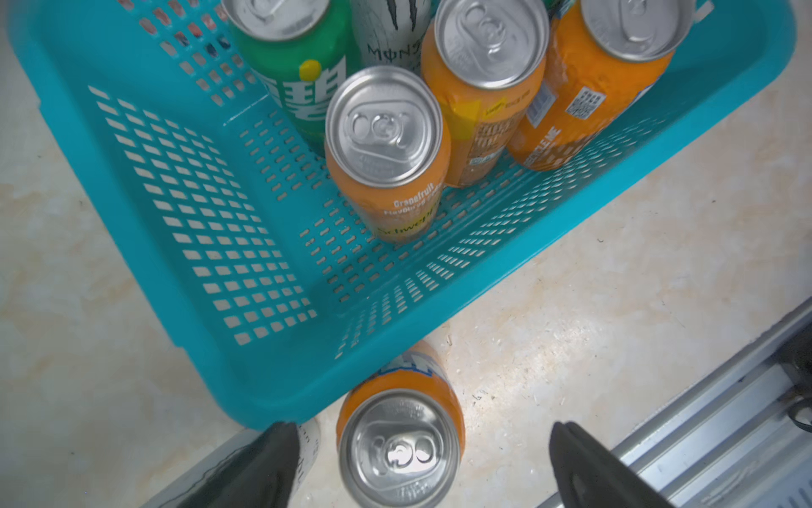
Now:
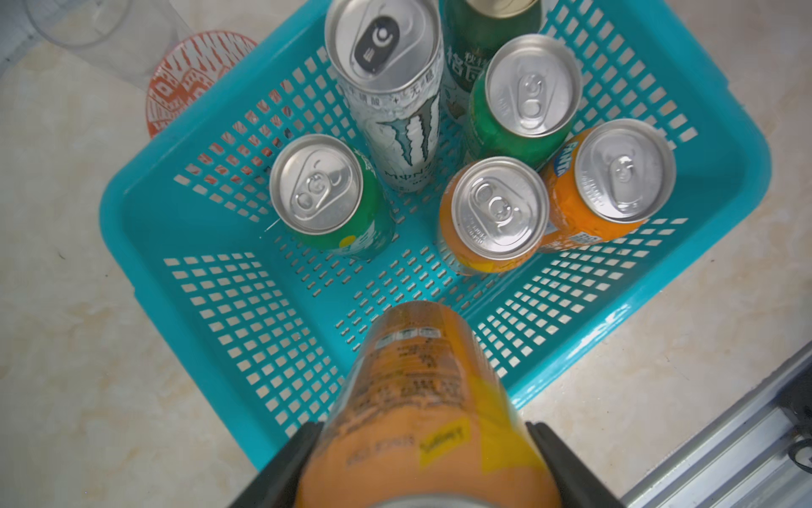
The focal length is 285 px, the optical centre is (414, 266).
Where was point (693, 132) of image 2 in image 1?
[710, 7]
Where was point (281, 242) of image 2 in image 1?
[247, 138]
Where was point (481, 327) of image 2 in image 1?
[462, 241]
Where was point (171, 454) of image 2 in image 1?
[91, 369]
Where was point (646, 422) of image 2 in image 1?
[637, 370]
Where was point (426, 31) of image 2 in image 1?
out of view
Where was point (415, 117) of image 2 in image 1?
out of view
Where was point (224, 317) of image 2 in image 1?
[159, 172]
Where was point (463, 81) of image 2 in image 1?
out of view
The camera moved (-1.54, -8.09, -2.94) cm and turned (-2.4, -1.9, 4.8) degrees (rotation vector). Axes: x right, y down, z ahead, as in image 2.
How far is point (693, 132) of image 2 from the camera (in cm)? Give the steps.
Same point in image 1: (710, 7)
Lens distortion: small, but non-square pixels can throw off triangulation
Depth by eye ≈ 18.5 cm
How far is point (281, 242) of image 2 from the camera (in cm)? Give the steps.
Same point in image 1: (247, 138)
Lens distortion: small, but non-square pixels can throw off triangulation
Depth by eye ≈ 27.4 cm
